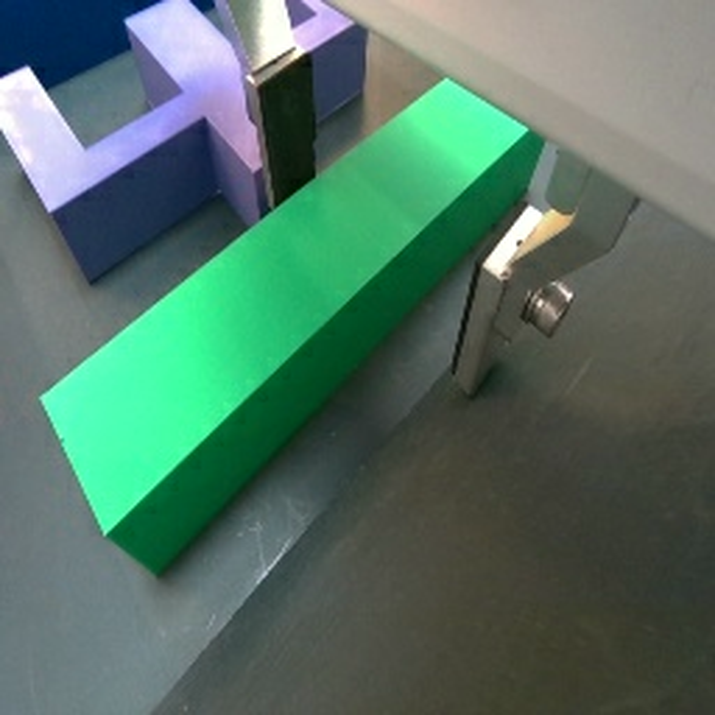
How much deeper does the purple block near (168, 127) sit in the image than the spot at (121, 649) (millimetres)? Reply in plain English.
It's 45 millimetres deeper.
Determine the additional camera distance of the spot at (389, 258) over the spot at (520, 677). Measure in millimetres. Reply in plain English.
Around 70 millimetres, I think.
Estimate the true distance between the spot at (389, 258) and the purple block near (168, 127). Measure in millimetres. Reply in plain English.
roughly 99 millimetres
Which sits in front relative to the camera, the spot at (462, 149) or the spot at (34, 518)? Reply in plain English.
The spot at (34, 518) is the nearer one.
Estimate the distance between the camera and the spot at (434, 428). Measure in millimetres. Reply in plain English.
Somewhere near 132 millimetres.
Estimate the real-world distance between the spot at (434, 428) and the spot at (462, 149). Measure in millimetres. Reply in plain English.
approx 82 millimetres
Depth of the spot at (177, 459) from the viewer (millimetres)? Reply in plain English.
110 millimetres.
